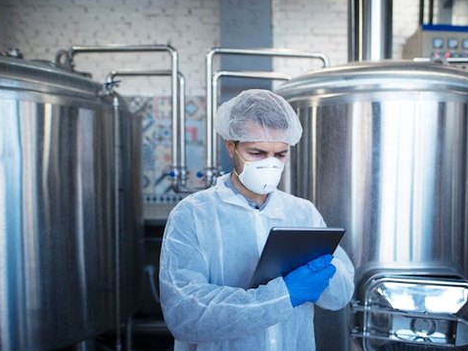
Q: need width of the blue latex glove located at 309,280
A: Just about 0.08 m.
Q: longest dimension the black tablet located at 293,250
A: I'd guess 0.24 m.
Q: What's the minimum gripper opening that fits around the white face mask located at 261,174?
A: roughly 0.11 m
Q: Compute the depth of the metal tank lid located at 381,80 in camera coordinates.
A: Approximately 1.73 m.
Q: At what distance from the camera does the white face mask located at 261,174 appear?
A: The camera is 1.32 m from the white face mask located at 261,174.
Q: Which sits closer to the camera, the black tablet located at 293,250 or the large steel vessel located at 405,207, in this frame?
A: The black tablet is the nearer one.
